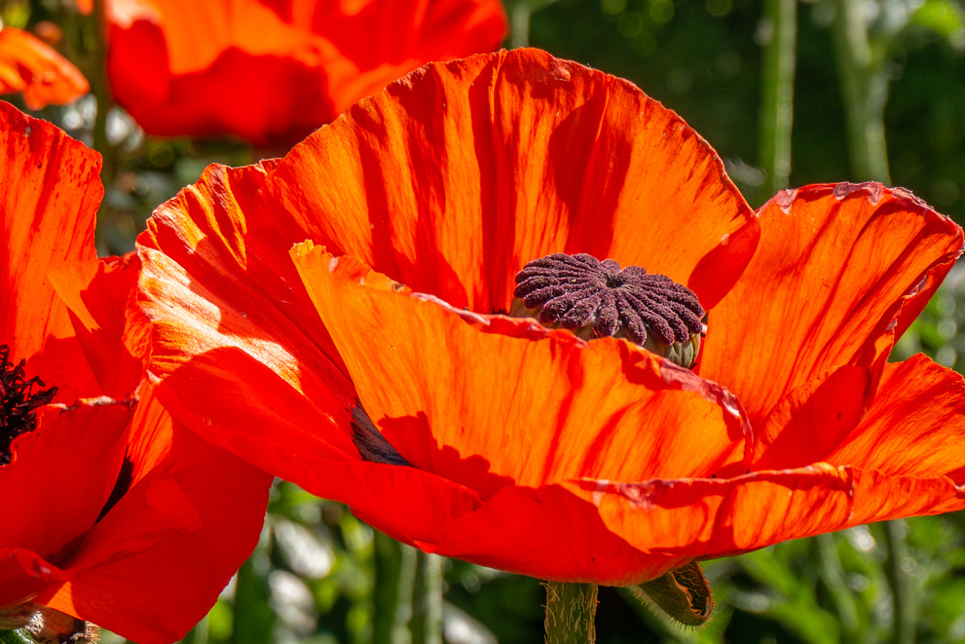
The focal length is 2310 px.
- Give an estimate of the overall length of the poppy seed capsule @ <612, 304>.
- 1.1 inches.
